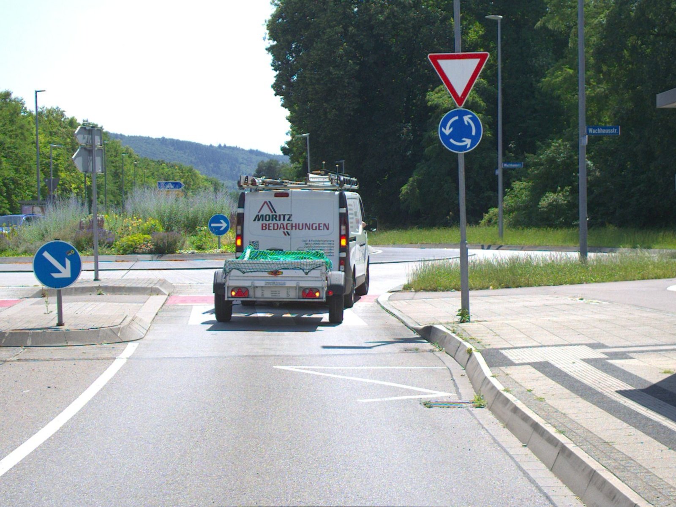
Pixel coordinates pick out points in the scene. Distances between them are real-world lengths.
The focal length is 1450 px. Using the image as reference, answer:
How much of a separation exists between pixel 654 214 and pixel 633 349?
5023cm

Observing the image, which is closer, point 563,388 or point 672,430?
point 672,430

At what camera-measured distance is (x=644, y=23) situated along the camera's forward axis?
61.6m

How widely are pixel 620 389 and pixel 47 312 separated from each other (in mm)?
12277

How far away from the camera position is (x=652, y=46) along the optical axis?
62.3 m

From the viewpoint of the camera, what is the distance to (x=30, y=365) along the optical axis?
49.5 feet

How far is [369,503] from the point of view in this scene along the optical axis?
26.2 ft

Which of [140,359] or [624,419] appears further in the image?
[140,359]

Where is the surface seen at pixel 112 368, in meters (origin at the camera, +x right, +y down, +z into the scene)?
(-2.32, 1.17, 14.88)

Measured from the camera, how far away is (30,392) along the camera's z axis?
12726 millimetres

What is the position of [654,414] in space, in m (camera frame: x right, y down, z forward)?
(2.26, 1.14, 10.36)

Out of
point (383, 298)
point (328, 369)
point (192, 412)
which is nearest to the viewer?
point (192, 412)

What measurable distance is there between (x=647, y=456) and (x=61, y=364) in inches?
321

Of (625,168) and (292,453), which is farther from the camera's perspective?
(625,168)

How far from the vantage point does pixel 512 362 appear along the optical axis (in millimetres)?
14167

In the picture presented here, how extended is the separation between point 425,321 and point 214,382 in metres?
7.53

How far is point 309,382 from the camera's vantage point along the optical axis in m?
14.0

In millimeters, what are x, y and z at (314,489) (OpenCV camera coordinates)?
(-139, 1364, 8410)

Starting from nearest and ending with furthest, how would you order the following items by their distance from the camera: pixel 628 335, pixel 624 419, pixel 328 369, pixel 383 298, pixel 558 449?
pixel 558 449, pixel 624 419, pixel 328 369, pixel 628 335, pixel 383 298

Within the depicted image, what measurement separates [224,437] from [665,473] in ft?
11.7

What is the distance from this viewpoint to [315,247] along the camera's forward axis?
22.6 metres

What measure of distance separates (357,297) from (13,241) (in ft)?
62.5

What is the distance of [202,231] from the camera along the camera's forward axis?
42.8 metres
